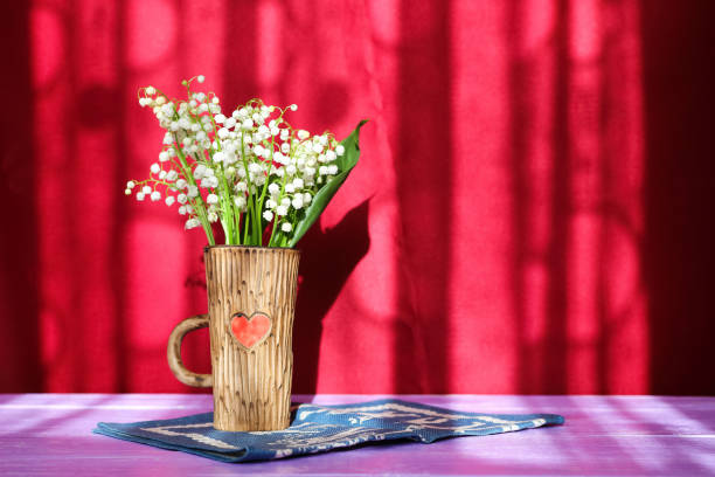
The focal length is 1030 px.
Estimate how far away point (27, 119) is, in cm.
108.3
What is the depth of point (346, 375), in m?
1.060
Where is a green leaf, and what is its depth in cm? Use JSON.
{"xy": [330, 186], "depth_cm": 85.7}
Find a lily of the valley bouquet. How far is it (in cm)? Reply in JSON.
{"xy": [242, 167], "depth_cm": 85.2}
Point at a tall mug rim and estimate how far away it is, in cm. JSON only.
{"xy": [250, 248], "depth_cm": 82.6}
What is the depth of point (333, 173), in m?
0.859
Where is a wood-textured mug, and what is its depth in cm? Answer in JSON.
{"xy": [247, 337], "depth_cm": 82.8}
